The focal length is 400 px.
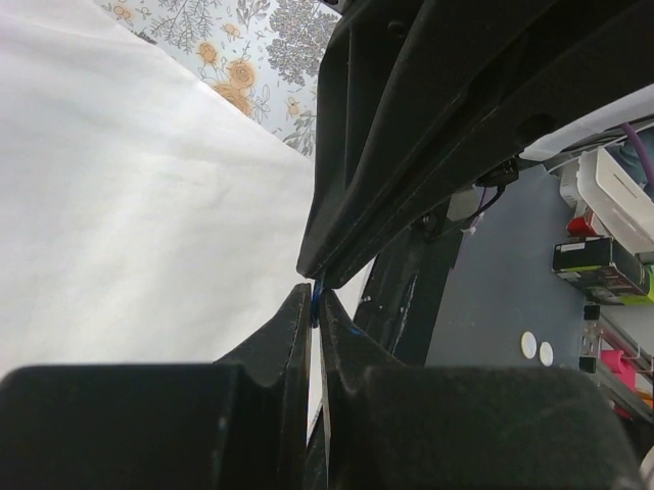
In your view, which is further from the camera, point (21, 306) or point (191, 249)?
point (191, 249)

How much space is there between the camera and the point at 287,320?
10.8 cm

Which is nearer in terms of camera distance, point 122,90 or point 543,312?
point 122,90

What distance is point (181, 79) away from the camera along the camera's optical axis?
0.380 m

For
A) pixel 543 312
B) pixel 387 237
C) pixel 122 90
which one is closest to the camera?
pixel 387 237

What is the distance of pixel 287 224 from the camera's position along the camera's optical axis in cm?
42.0

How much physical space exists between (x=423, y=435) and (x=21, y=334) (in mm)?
334

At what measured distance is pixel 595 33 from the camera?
0.247 ft

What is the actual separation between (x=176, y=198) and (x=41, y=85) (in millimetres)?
133

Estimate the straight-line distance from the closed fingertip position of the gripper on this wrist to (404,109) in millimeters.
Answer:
78

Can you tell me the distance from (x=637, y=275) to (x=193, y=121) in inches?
29.76

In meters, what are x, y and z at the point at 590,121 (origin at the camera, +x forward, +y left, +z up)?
(0.382, -0.261, 0.122)

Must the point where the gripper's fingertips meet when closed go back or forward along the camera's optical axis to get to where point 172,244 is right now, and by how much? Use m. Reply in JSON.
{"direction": "forward", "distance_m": 0.202}

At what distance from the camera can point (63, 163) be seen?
12.34 inches

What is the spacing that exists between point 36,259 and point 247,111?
24.0cm

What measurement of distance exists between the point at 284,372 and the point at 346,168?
68 millimetres

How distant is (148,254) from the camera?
338mm

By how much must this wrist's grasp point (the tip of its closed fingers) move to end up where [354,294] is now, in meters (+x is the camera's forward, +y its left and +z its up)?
(0.300, -0.041, -0.033)

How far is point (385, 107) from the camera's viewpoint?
9.6cm

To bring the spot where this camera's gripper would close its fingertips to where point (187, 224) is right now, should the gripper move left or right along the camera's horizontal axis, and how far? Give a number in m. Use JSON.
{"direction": "left", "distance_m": 0.117}

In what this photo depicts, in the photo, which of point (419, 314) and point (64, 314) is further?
point (419, 314)

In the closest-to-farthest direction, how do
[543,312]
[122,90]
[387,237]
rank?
[387,237] < [122,90] < [543,312]

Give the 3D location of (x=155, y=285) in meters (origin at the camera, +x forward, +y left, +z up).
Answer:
(0.337, 0.138, -0.031)

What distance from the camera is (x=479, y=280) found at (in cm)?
59.8

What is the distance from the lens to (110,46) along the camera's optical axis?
34.6 cm

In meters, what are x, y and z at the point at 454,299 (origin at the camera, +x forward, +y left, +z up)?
(0.556, -0.188, -0.071)

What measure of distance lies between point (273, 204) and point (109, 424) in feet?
1.278
